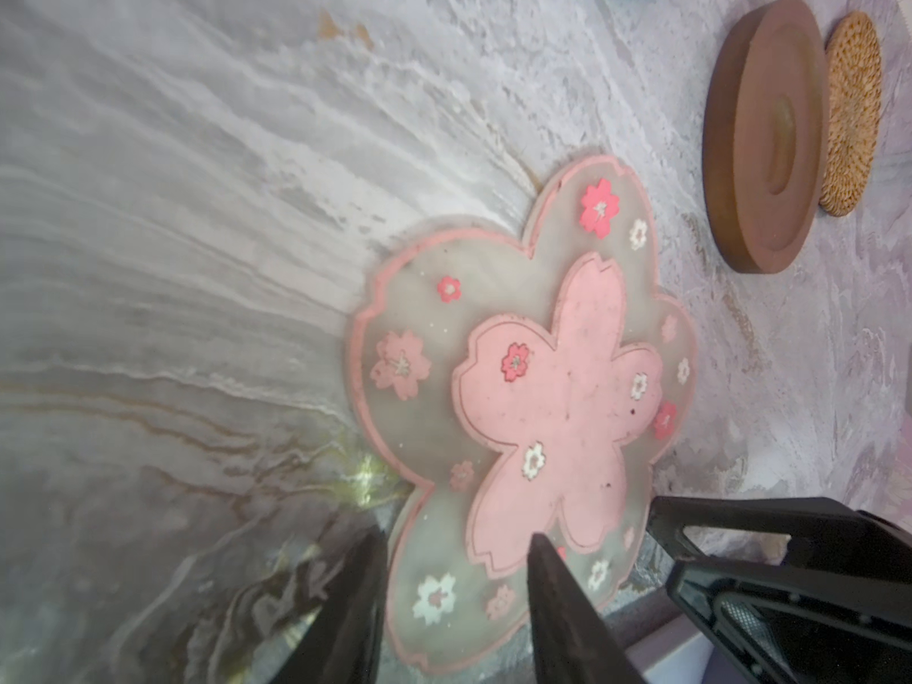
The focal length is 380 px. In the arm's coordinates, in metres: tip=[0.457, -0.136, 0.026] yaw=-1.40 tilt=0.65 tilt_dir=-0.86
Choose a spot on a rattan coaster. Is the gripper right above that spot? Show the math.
Rattan coaster: at (855, 72)
Where the gripper would land: (429, 530)
Gap right in the image: about 0.290 m
Gap up in the image: about 0.174 m
Image right, in the arm's axes = (cos(yaw), sin(yaw)) = (cos(-1.40), sin(-1.40)) = (0.170, -0.985)
Image up, in the arm's axes = (-sin(yaw), cos(yaw)) = (0.985, 0.170)
Move = gap right * image right + gap up * image up = 0.290 * (0.170, -0.985) + 0.174 * (0.985, 0.170) = (0.221, -0.256) m
Target = tip + move = (0.457, -0.136) + (0.221, -0.256) = (0.678, -0.392) m
Length of the move = sqrt(0.221^2 + (-0.256)^2) = 0.338 m
Lined up (within 0.02 m)? 0.338 >= 0.02, so no
